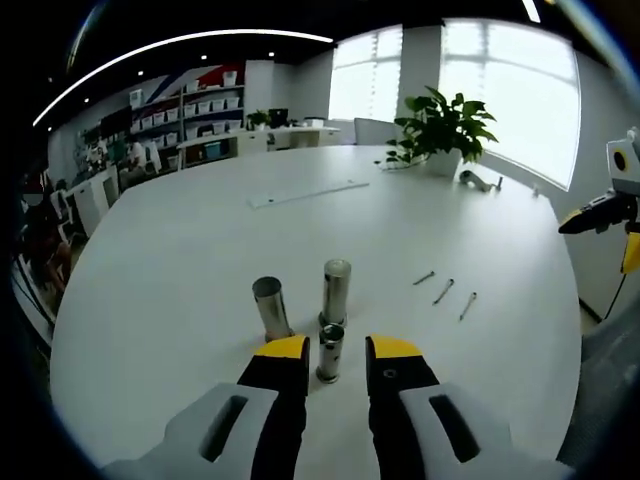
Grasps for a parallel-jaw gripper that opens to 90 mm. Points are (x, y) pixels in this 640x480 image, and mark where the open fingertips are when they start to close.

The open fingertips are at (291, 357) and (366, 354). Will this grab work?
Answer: Yes

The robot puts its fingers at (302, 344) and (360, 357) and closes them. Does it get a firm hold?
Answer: Yes

